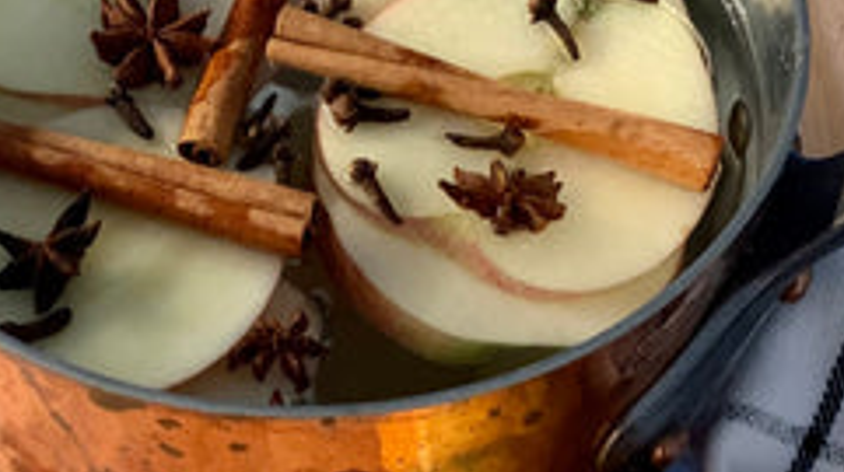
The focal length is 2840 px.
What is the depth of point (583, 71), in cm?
53.2
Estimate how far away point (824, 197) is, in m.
0.490
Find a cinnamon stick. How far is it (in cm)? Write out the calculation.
Location: (492, 99)
Opposite edges: (274, 33), (716, 166)
Span in the image = sqrt((716 - 274)**2 + (166 - 33)**2) = 462 px
Actual span ~ 8.4 cm
Depth = focal length * actual span / span in the image = 2840 * 8.4 / 462 = 51.6 cm
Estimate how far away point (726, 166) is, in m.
0.530
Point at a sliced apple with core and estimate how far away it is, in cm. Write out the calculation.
Location: (593, 190)
Opposite edges: (411, 344), (607, 1)
Span in the image = sqrt((607 - 411)**2 + (344 - 1)**2) = 395 px
Actual span ~ 7.2 cm
Depth = focal length * actual span / span in the image = 2840 * 7.2 / 395 = 51.8 cm
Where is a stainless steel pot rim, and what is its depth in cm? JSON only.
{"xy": [295, 410], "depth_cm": 45.2}
